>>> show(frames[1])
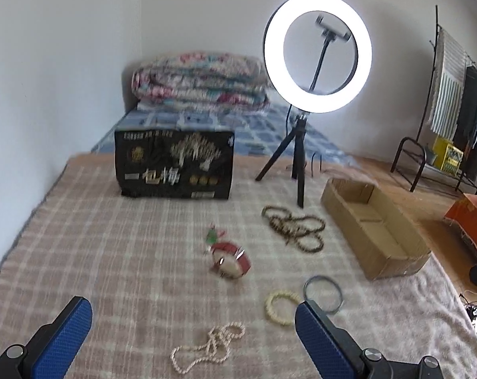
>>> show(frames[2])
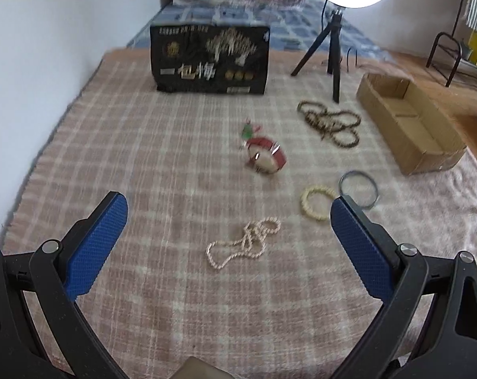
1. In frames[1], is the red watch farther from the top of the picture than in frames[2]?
yes
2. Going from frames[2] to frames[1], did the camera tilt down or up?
up
